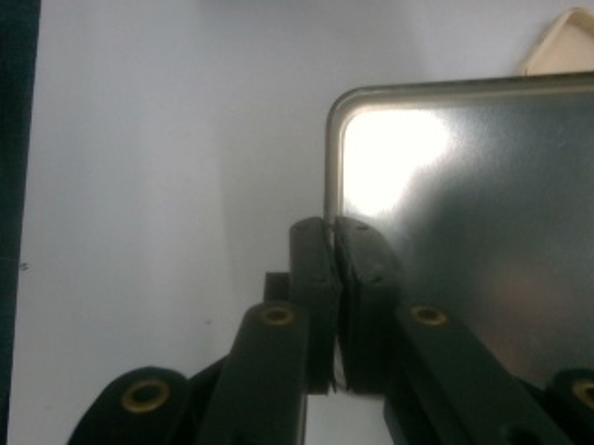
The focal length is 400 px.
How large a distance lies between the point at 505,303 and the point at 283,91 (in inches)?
5.42

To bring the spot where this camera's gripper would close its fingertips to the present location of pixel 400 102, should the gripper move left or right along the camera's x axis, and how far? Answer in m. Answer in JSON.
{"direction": "right", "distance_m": 0.020}

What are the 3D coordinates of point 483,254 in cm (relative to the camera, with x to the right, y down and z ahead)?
(5.1, 0.9, 11.0)

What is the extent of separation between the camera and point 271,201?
181 mm

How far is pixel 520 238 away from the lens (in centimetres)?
10.7

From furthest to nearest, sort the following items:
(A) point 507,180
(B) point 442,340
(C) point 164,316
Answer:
(C) point 164,316, (A) point 507,180, (B) point 442,340

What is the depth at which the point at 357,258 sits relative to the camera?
0.275 feet

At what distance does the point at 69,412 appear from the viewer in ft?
0.481

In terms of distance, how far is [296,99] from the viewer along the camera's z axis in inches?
7.77

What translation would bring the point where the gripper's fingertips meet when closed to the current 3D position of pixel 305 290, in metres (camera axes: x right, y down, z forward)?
(-0.006, 0.007, -0.035)

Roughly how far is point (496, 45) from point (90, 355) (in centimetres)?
25.3

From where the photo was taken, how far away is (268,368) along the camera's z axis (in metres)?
0.058

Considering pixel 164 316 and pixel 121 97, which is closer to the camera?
pixel 164 316

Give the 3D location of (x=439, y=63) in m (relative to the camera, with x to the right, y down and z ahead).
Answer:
(0.076, -0.085, 0.216)

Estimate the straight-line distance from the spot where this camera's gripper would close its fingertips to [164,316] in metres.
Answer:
0.083

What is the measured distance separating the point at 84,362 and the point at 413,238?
0.130 meters

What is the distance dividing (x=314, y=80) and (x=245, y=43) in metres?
0.040

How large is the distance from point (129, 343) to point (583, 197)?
0.157 m

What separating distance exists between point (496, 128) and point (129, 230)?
140mm

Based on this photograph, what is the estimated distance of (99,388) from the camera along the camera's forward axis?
0.150 metres

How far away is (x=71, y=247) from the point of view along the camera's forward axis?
163 millimetres

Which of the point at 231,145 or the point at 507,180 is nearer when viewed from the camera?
the point at 507,180

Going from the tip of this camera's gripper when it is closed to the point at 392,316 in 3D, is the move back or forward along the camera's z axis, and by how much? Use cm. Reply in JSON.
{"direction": "back", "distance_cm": 3.8}

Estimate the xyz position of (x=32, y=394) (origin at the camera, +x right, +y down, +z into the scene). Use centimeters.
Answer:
(-9.8, 6.3, 14.7)

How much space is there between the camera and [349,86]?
0.669 ft

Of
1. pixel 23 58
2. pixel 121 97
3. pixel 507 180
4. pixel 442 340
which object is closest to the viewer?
pixel 442 340

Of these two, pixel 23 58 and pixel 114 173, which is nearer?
pixel 114 173
